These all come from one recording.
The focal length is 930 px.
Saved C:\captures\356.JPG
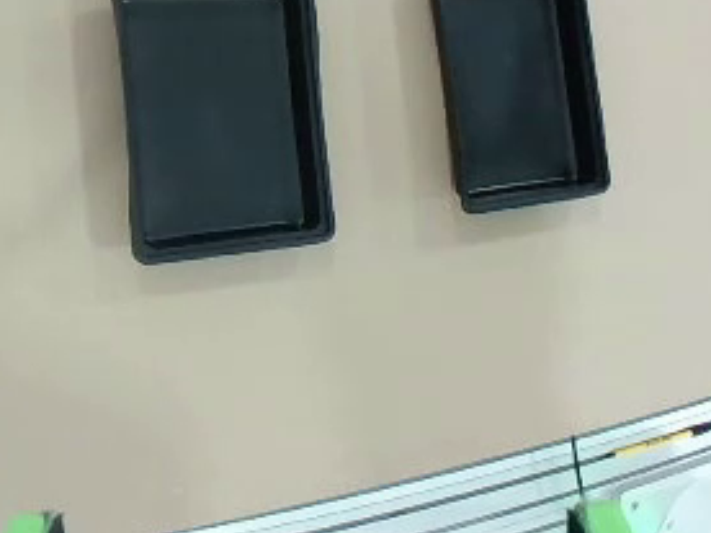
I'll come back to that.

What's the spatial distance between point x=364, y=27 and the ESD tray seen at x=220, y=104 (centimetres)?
12.4 centimeters

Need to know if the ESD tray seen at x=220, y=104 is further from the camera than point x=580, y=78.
no

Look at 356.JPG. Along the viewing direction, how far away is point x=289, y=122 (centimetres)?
64.0 centimeters

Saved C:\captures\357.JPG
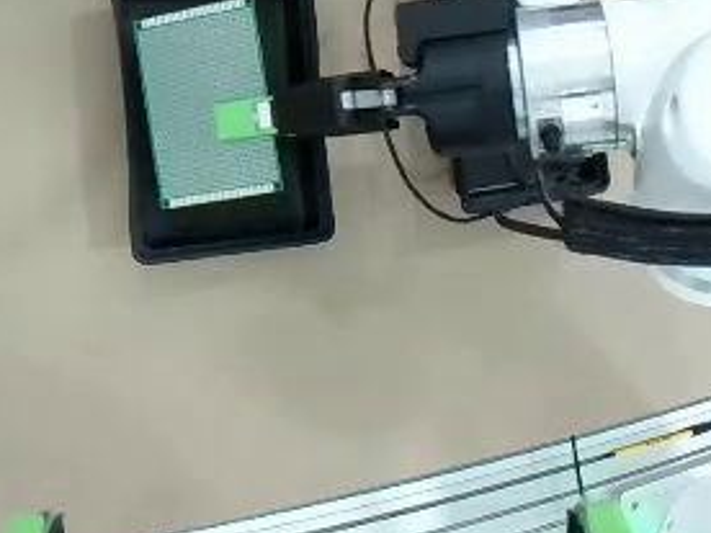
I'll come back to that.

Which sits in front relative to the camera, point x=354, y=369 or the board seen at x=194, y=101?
the board seen at x=194, y=101

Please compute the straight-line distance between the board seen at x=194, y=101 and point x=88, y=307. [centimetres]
15.8 centimeters

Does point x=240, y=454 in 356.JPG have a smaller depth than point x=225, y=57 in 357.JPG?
no

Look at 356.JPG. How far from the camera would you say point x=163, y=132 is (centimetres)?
60.6 centimeters

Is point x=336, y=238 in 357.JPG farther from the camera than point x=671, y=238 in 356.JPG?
no

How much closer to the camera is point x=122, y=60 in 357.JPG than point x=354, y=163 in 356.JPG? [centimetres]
9.5 centimeters

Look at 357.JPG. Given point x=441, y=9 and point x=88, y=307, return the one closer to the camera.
point x=441, y=9

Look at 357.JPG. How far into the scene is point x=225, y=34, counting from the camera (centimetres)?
54.3 centimeters

